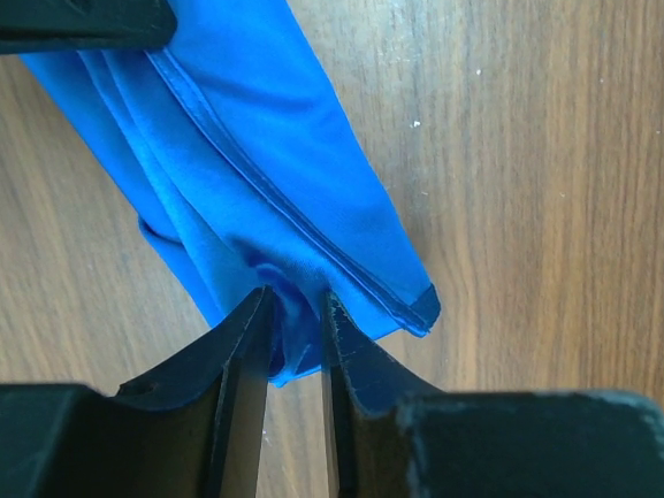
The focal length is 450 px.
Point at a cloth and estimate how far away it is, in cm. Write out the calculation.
Position in the image: (219, 130)
Edges: (145, 235), (337, 104)
Span in pixels = sqrt((337 - 145)^2 + (235 - 104)^2) = 232 px
Real span: about 8.8 cm
Distance = focal length * real span / span in pixels = 450 * 8.8 / 232 = 17.1 cm
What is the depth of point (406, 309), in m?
0.169
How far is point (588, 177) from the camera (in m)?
0.188
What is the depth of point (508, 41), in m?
0.169
